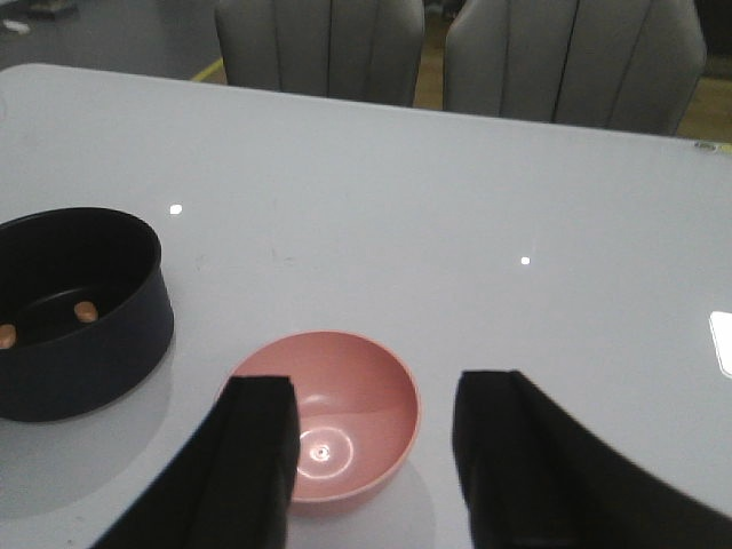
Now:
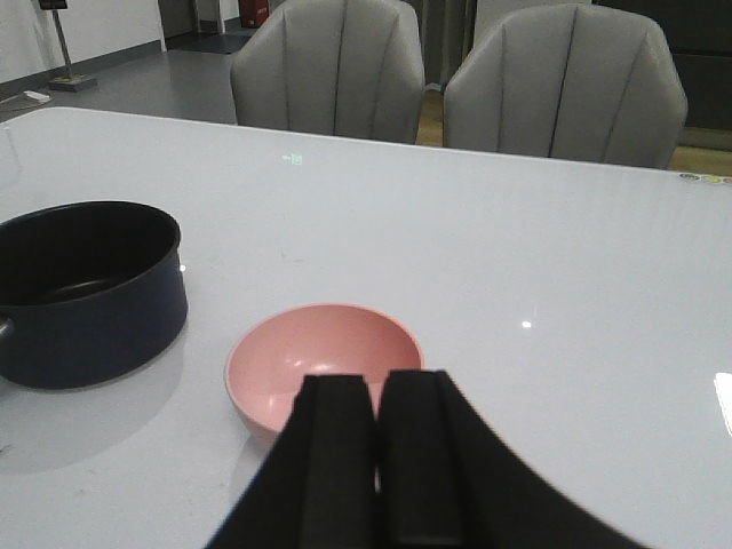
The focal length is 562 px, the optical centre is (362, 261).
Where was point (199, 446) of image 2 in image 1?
hidden
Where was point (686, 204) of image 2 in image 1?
[698, 180]
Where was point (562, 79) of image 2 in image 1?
[571, 23]
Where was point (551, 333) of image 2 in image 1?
[553, 343]
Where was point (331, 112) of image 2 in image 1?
[324, 59]
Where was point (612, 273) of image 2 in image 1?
[618, 269]
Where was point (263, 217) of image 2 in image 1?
[253, 204]
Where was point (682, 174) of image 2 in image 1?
[697, 143]
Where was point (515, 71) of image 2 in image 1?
[521, 15]
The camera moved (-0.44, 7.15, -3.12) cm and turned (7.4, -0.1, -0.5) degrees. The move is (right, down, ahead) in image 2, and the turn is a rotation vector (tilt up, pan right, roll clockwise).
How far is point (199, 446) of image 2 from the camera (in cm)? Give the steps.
Same point in image 1: hidden, so can't triangulate
Estimated depth ≈ 39.3 cm
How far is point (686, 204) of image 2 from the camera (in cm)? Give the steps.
Same point in image 1: (698, 180)
Lens distortion: small
Without the rotation = (698, 180) rotated by (-7.4, 0.1, 0.5) degrees = (696, 256)
Disparity in y = 256 − 204 = 52 px
Pixels from centre = 256 − 261 = -5 px
Depth = (focal length × move down − pixels from centre × move ahead) ÷ disparity = (562 × 7.15 − (-5) × (-3.12)) ÷ 52 = (4018.3 − 15.6) ÷ 52 = 4002.7 ÷ 52 = 77.0 cm
